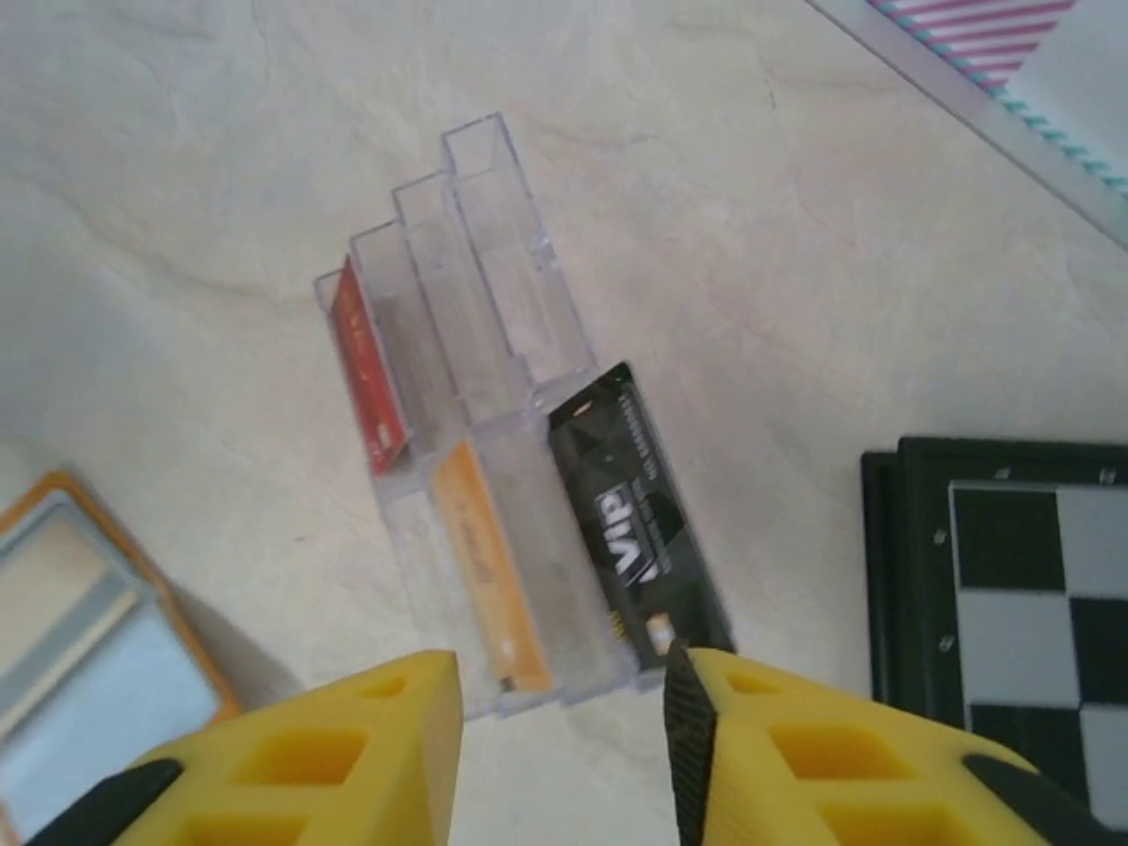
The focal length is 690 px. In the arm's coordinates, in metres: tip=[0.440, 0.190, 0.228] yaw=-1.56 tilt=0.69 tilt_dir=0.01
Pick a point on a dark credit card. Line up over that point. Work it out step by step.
Dark credit card: pixel (635, 512)
Spot straight below the gripper: (564, 626)
Offset right in the picture ≈ 0.022 m
Offset up in the picture ≈ 0.036 m
Picture right, in the arm's axes = (cos(yaw), sin(yaw)) = (cos(-1.56), sin(-1.56)) = (0.011, -1.000)
Picture up, in the arm's axes = (-sin(yaw), cos(yaw)) = (1.000, 0.011)
Move = offset right × picture right + offset up × picture up = 0.022 × (0.011, -1.000) + 0.036 × (1.000, 0.011) = (0.036, -0.022) m
Goal = tip + move = (0.440, 0.190) + (0.036, -0.022) = (0.476, 0.168) m
Length of the move = √(0.036² + (-0.022)²) = 0.042 m
Lined up before moving (within 0.02 m)? 0.042 ≥ 0.02, so no
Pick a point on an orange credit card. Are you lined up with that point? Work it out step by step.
Orange credit card: pixel (490, 564)
Spot straight below the gripper: (564, 626)
Offset right in the picture ≈ -0.027 m
Offset up in the picture ≈ 0.021 m
Picture right, in the arm's axes = (cos(yaw), sin(yaw)) = (cos(-1.56), sin(-1.56)) = (0.011, -1.000)
Picture up, in the arm's axes = (-sin(yaw), cos(yaw)) = (1.000, 0.011)
Move = offset right × picture right + offset up × picture up = -0.027 × (0.011, -1.000) + 0.021 × (1.000, 0.011) = (0.021, 0.027) m
Goal = tip + move = (0.440, 0.190) + (0.021, 0.027) = (0.461, 0.217) m
Length of the move = √(0.021² + 0.027²) = 0.034 m
Lined up (within 0.02 m)? 0.034 ≥ 0.02, so no
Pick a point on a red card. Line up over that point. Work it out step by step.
Red card: pixel (367, 371)
Spot straight below the gripper: (564, 626)
Offset right in the picture ≈ -0.084 m
Offset up in the picture ≈ 0.104 m
Picture right, in the arm's axes = (cos(yaw), sin(yaw)) = (cos(-1.56), sin(-1.56)) = (0.011, -1.000)
Picture up, in the arm's axes = (-sin(yaw), cos(yaw)) = (1.000, 0.011)
Move = offset right × picture right + offset up × picture up = -0.084 × (0.011, -1.000) + 0.104 × (1.000, 0.011) = (0.103, 0.085) m
Goal = tip + move = (0.440, 0.190) + (0.103, 0.085) = (0.543, 0.275) m
Length of the move = √(0.103² + 0.085²) = 0.134 m
Lined up before moving (within 0.02 m)? 0.134 ≥ 0.02, so no
